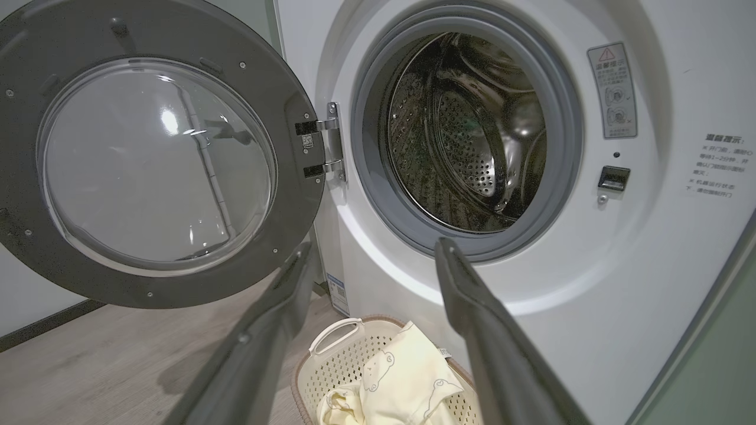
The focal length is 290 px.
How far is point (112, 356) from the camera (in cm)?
73.5
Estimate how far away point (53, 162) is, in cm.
33.1
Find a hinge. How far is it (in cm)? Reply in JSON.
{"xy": [331, 144], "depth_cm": 51.9}
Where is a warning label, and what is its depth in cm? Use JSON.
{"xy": [611, 88], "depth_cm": 24.4}
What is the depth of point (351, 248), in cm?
60.0
